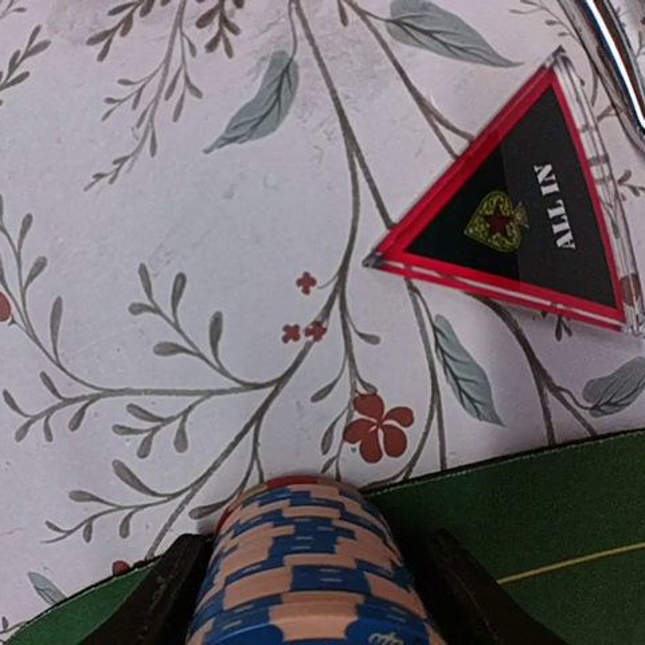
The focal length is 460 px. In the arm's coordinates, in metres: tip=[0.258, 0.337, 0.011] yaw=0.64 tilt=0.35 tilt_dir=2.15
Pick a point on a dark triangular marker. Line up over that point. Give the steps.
Dark triangular marker: pixel (509, 227)
Where the gripper would land: (313, 547)
Offset right in the picture ≈ 0.042 m
Offset up in the picture ≈ 0.070 m
Picture right, in the arm's axes = (cos(yaw), sin(yaw)) = (cos(0.64), sin(0.64)) = (0.802, 0.597)
Picture up, in the arm's axes = (-sin(yaw), cos(yaw)) = (-0.597, 0.802)
Move = offset right · picture right + offset up · picture up = 0.042 · (0.802, 0.597) + 0.070 · (-0.597, 0.802) = (-0.008, 0.081) m
Target = tip + move = (0.258, 0.337) + (-0.008, 0.081) = (0.250, 0.418) m
Distance to move = √((-0.008)² + 0.081²) = 0.081 m
Lined up before moving (within 0.02 m)? 0.081 ≥ 0.02, so no
